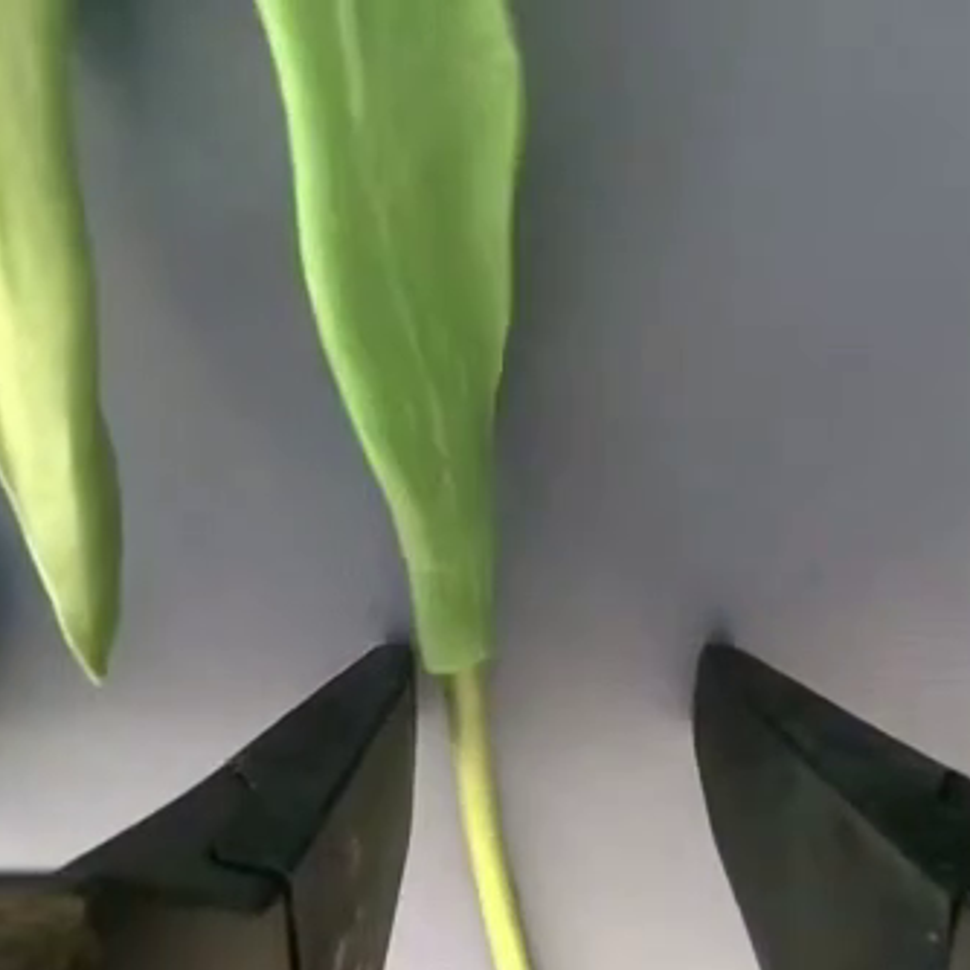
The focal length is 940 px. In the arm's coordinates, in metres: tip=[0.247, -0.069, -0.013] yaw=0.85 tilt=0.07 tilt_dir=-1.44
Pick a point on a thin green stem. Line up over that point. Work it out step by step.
Thin green stem: pixel (486, 843)
Going straight down, the gripper lands at: (557, 685)
Gap right in the image ≈ -0.008 m
Gap up in the image ≈ -0.021 m
Image right, in the arm's axes = (cos(yaw), sin(yaw)) = (cos(0.85), sin(0.85)) = (0.660, 0.751)
Image up, in the arm's axes = (-sin(yaw), cos(yaw)) = (-0.751, 0.660)
Move = gap right × image right + gap up × image up = -0.008 × (0.660, 0.751) + (-0.021) × (-0.751, 0.660) = (0.010, -0.020) m
New position = tip + move = (0.247, -0.069) + (0.010, -0.020) = (0.257, -0.089) m
Length of the move = √(0.010² + (-0.020)²) = 0.022 m
Lined up before moving (within 0.02 m)? 0.022 ≥ 0.02, so no
